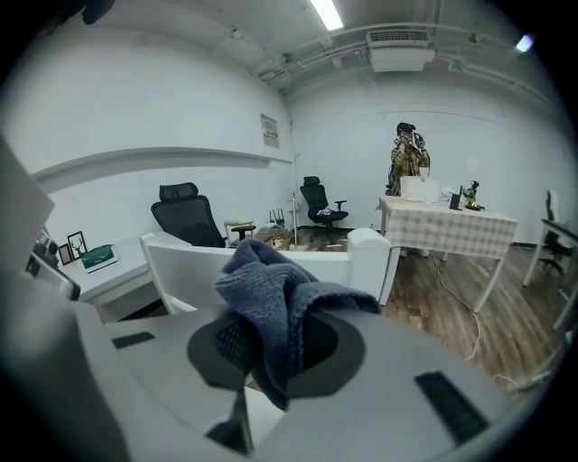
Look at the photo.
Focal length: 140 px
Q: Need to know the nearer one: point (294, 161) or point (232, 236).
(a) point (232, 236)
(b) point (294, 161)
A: (a)
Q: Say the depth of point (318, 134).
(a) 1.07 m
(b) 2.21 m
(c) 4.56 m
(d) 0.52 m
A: (b)
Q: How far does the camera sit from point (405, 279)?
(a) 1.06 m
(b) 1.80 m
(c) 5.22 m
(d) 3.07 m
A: (a)
